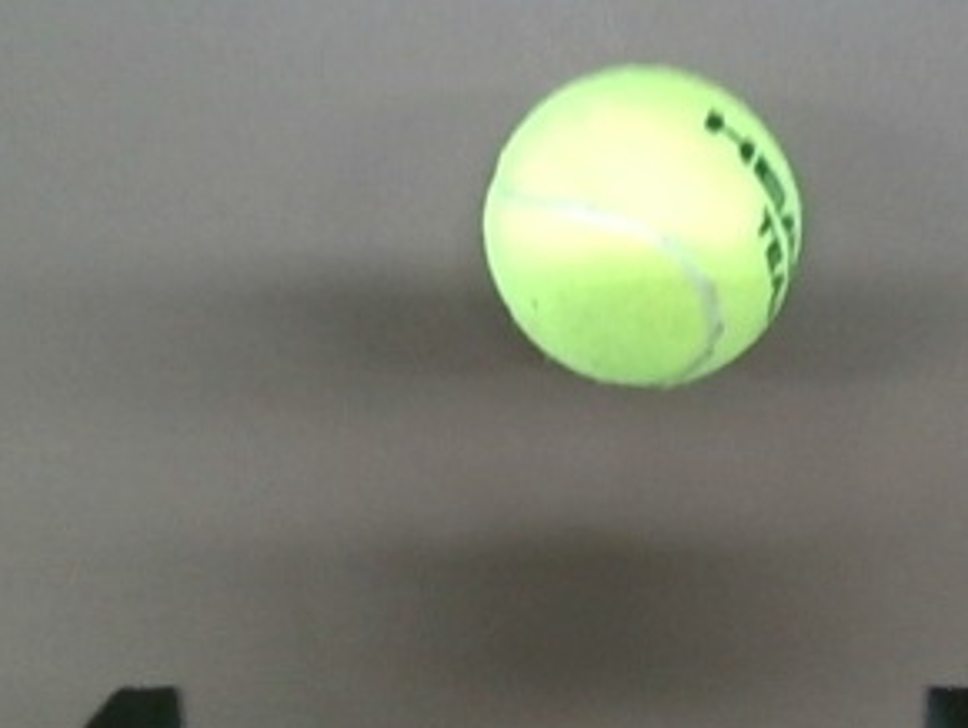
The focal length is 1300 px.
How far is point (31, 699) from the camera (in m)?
0.310
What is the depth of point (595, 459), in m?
0.306
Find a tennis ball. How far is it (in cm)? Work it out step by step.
Pixel: (645, 218)
Endpoints: (485, 227), (802, 227)
Size in pixels = 802 - 485 = 317 px
Physical size ~ 6.4 cm
Distance from the camera = focal length * physical size / size in pixels = 1300 * 6.4 / 317 = 26.2 cm
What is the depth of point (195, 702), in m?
0.311
